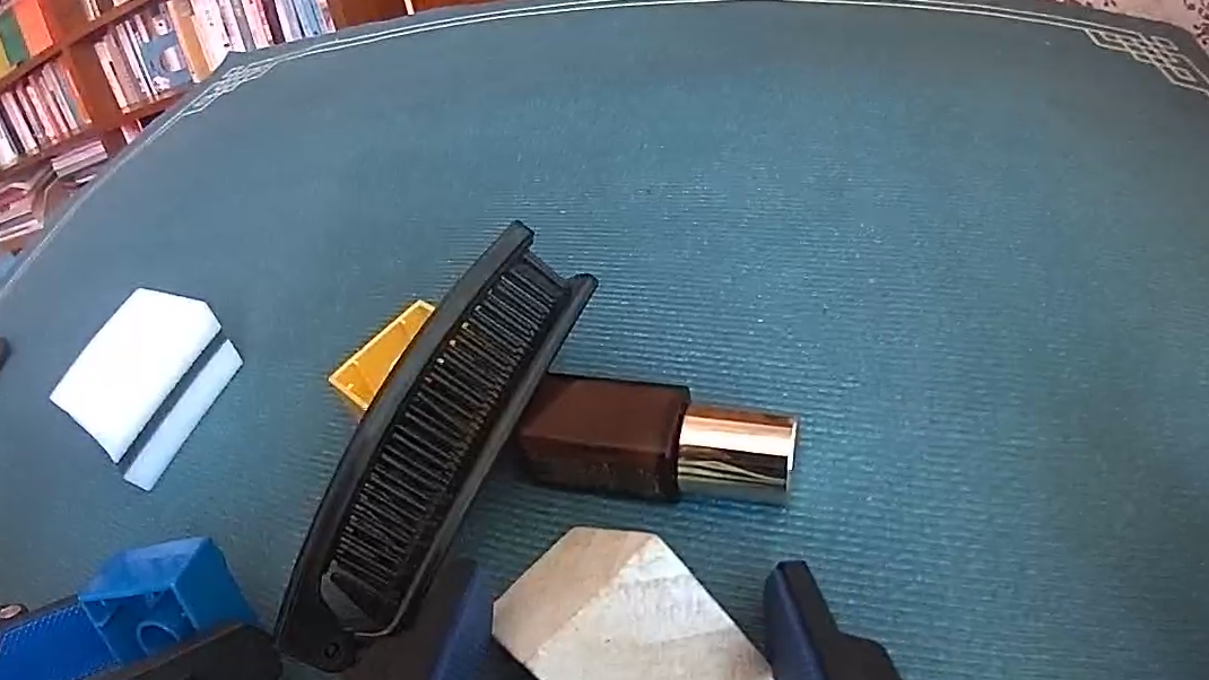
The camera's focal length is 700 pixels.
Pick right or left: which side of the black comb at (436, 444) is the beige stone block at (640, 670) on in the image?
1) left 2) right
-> 2
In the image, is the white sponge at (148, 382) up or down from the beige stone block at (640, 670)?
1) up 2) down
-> 1
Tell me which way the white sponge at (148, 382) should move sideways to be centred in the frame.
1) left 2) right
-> 2
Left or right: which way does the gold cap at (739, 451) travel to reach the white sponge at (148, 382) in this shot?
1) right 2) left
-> 2
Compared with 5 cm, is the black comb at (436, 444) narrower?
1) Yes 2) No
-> 1
